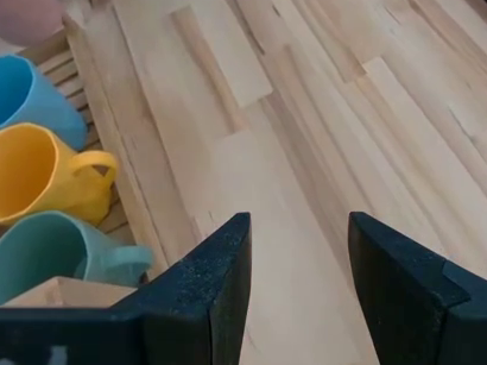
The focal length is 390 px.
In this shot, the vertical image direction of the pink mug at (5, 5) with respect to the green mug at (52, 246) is up.
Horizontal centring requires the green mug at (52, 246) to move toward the right.
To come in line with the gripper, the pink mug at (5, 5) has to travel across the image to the right.
